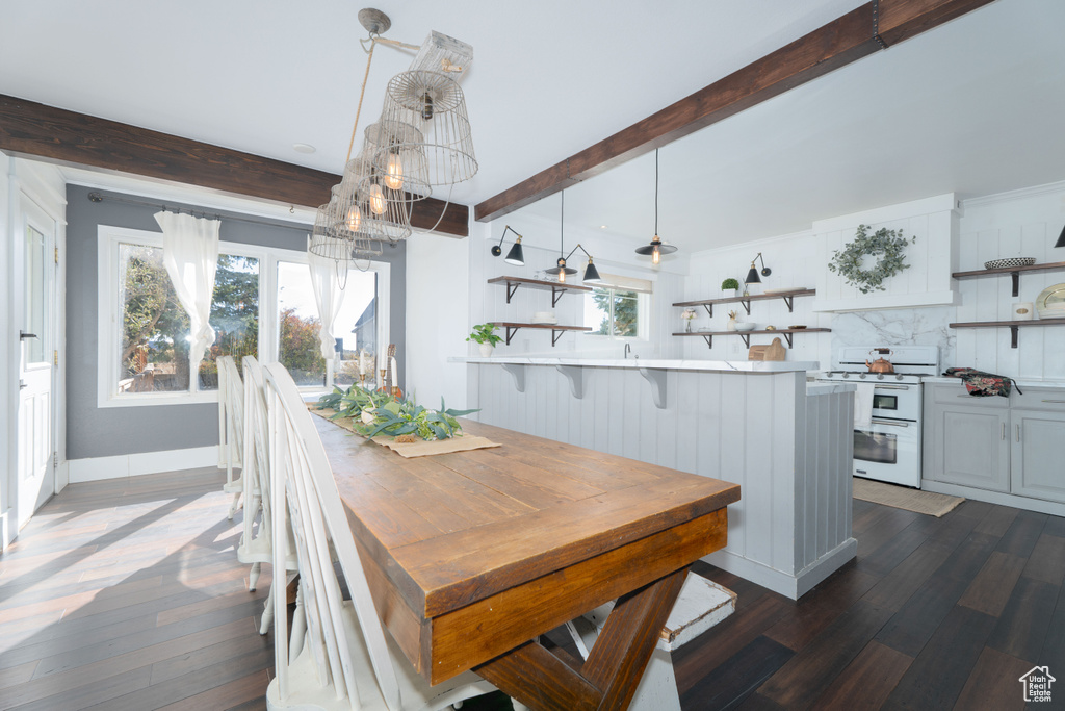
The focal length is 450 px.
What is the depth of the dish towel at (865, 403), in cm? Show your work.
Opposite edges: (865, 382), (860, 429)
Physical span ≈ 41.1 cm
Apparent span = sqrt((865 - 860)^2 + (429 - 382)^2) = 47 px
Depth = focal length * physical span / apparent span = 450 * 41.1 / 47 = 393.5 cm
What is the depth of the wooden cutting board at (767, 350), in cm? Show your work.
Opposite edges: (748, 349), (786, 349)
Physical span ≈ 34.5 cm
Apparent span = 786 - 748 = 38 px
Depth = focal length * physical span / apparent span = 450 * 34.5 / 38 = 408.6 cm
